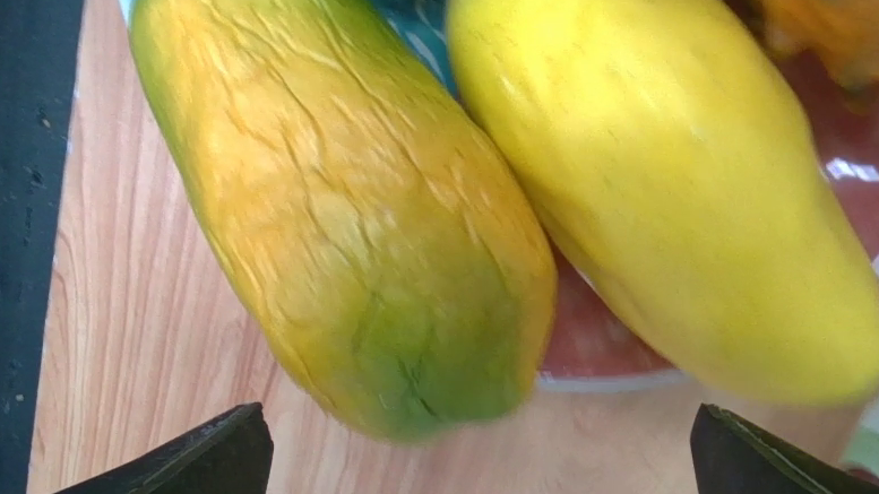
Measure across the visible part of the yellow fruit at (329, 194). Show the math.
Real size ≈ 5.3 cm
Edge pixels: (219, 263), (463, 112)
Size in the image = sqrt((463 - 219)^2 + (263 - 112)^2) = 287 px
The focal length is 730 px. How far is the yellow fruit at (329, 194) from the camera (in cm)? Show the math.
Depth = focal length * real size / size in the image = 730 * 5.3 / 287 = 13.5 cm
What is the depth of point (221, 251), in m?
0.133
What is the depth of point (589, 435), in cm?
23.4
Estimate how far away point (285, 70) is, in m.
0.126
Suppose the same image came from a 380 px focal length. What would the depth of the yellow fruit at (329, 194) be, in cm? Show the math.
Depth = focal length * real size / size in the image = 380 * 5.3 / 287 = 7.0 cm
